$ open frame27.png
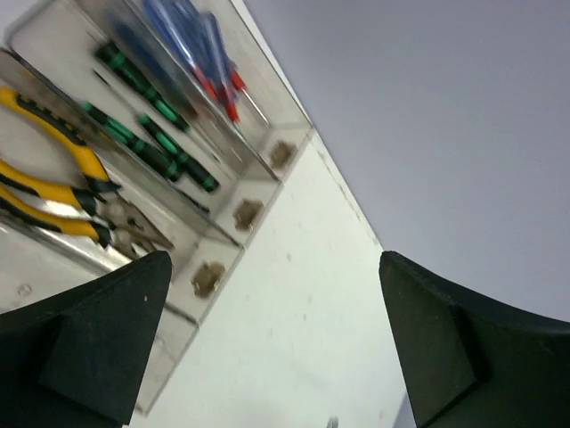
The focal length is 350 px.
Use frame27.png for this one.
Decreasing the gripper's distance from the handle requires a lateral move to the left.
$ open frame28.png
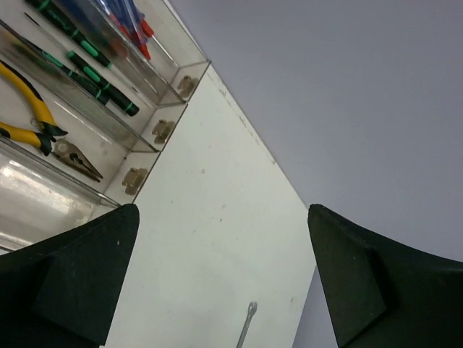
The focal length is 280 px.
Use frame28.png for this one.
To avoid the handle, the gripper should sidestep right.
